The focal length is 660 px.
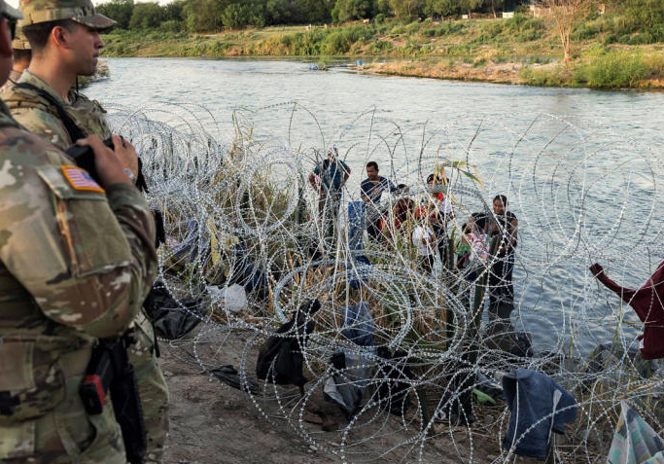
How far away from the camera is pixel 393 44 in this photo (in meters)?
50.3

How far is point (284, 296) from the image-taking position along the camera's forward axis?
4385 mm

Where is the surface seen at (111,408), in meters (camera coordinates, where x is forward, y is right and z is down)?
(1.53, -0.52, 0.41)

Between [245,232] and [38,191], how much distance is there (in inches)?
143

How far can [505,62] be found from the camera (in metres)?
33.8

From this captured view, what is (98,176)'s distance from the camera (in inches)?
56.1

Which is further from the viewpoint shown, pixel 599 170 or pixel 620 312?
pixel 599 170

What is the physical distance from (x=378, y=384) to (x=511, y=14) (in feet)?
202

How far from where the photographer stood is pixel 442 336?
13.6 ft

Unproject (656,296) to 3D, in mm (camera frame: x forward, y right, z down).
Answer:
(4037, 1958, 387)

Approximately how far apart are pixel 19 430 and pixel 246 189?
5.09 metres

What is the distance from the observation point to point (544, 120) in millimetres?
17361

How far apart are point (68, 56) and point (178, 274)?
3.24 meters

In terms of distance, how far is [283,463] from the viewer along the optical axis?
316 centimetres

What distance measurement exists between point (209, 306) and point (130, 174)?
3.02m

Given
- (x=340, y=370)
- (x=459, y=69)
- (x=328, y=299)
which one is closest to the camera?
(x=340, y=370)

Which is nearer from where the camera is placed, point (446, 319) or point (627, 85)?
point (446, 319)

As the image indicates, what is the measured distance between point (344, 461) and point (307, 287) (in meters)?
1.37

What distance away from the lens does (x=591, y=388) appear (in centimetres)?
374

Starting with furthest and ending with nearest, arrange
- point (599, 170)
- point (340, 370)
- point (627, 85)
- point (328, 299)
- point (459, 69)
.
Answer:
point (459, 69), point (627, 85), point (599, 170), point (328, 299), point (340, 370)

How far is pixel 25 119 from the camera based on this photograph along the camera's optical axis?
6.17 ft

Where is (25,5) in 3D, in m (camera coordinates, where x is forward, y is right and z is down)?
(2.12, -1.01, -0.75)
